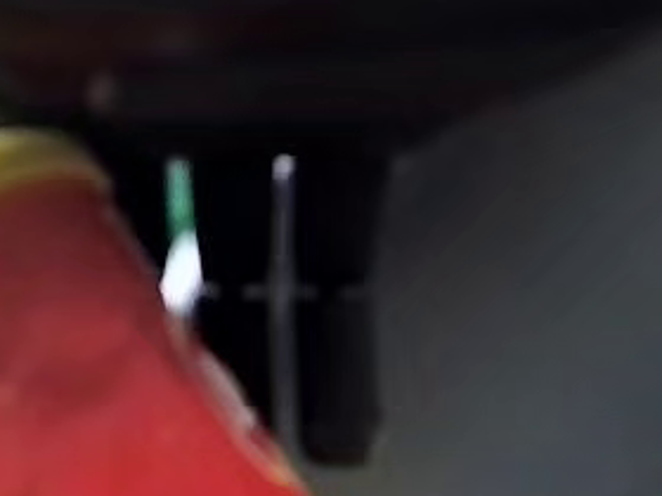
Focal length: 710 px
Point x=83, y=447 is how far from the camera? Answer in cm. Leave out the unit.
7.4
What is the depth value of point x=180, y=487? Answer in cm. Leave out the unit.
7.7
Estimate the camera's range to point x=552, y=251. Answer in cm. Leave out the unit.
50.5
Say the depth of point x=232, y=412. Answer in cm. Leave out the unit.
8.5
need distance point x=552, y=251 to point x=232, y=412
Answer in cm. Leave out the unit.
44.9
